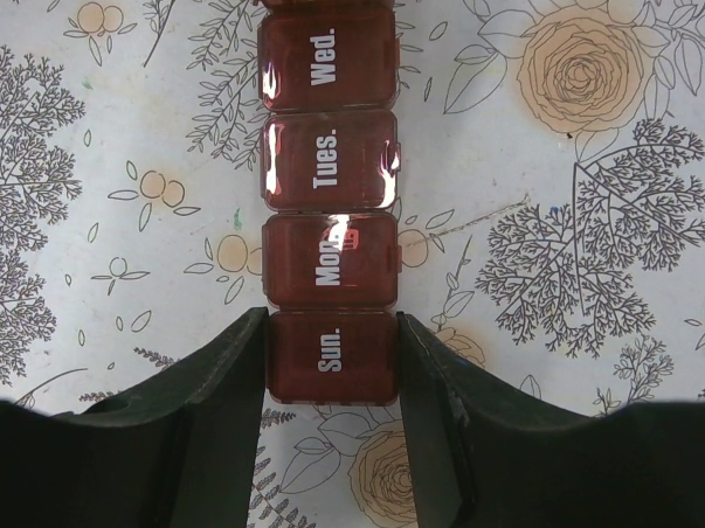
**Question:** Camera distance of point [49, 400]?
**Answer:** around 16.1 cm

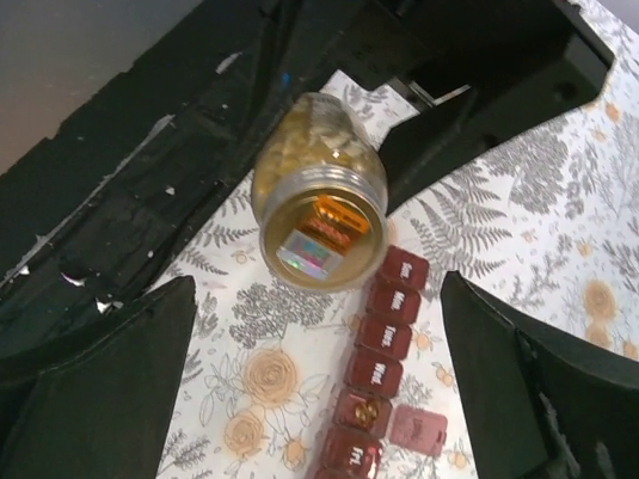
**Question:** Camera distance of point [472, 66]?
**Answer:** around 18.0 cm

